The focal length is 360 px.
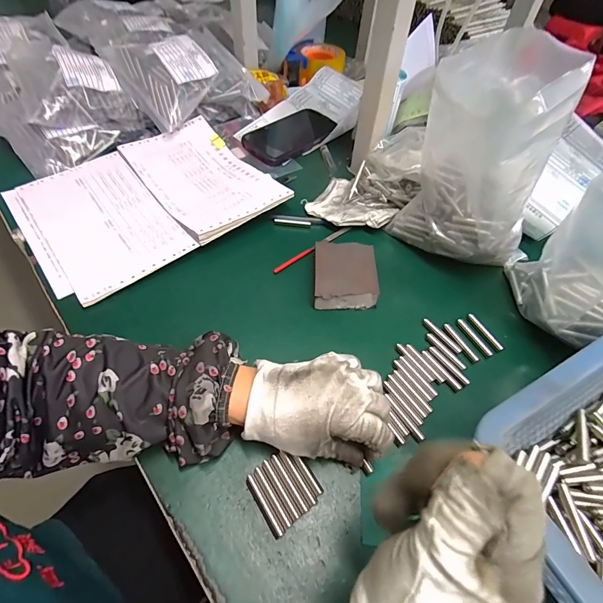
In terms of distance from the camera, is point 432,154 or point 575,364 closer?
point 575,364

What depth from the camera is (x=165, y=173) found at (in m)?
0.515

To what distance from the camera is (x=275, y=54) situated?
0.699 meters

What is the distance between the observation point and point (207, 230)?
0.425 meters

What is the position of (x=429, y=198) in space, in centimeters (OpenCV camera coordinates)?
(14.6, -11.7, 40.9)

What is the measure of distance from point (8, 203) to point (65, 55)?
0.816ft

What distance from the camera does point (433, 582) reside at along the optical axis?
13.8 cm

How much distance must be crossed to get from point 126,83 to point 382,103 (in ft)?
1.267

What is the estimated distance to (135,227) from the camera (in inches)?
17.95

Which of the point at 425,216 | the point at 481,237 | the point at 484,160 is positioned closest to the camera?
the point at 484,160

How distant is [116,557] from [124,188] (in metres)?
0.452

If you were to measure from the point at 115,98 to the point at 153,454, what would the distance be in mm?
523

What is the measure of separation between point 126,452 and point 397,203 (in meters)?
0.415

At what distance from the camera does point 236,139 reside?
0.581m

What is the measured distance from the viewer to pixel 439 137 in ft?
1.208

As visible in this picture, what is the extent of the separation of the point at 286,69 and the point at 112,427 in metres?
0.714

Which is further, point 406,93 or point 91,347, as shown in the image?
point 406,93

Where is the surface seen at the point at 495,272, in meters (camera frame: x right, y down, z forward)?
(0.246, -0.037, 0.455)

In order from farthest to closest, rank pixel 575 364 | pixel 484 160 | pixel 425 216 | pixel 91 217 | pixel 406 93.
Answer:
pixel 406 93 → pixel 91 217 → pixel 425 216 → pixel 484 160 → pixel 575 364

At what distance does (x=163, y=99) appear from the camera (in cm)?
53.9

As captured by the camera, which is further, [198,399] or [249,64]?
[249,64]

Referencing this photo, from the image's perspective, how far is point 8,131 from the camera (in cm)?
52.0

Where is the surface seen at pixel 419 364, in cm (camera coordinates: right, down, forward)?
(11.6, 6.2, 35.4)
